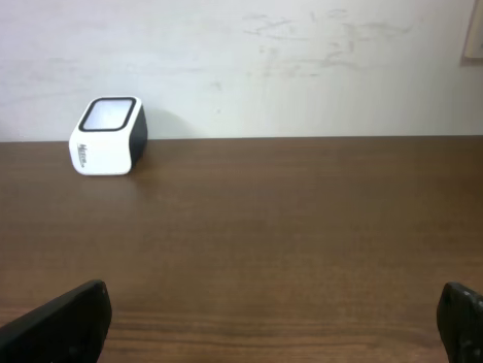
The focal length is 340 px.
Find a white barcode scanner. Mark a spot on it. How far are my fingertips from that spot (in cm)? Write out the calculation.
Where the fingertips would meet: at (271, 299), depth ~ 9.5 cm
White barcode scanner: at (108, 135), depth ~ 49.1 cm
Ahead = object depth - fingertip depth = 49.1 - 9.5 = 39.6 cm
Right of the fingertips ~ -24.1 cm
Down from the fingertips ~ -9.5 cm
Distance = sqrt(ahead**2 + right**2 + down**2) = sqrt(39.6**2 + (-24.1)**2 + (-9.5)**2) = 47.3 cm
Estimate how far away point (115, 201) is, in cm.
44.9
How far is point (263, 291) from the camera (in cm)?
31.2
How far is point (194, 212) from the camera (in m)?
0.425
